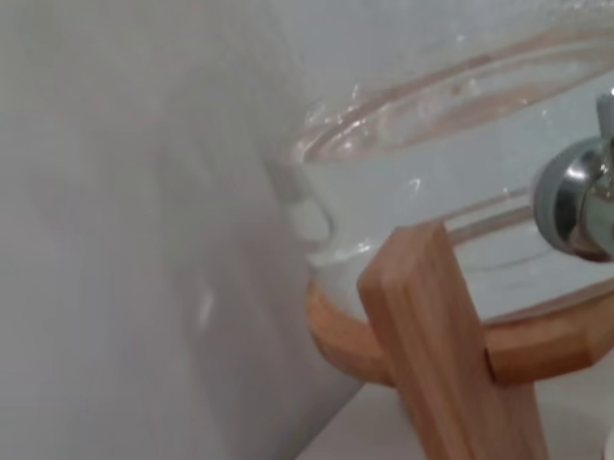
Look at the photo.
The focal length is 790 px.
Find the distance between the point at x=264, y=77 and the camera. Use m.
0.389 meters from the camera.
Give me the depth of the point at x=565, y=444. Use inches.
I'd estimate 12.8 inches.
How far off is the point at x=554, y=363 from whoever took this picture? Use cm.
It's roughly 21.4 centimeters from the lens.
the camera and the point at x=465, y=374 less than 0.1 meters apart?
No
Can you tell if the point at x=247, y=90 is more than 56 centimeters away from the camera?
No
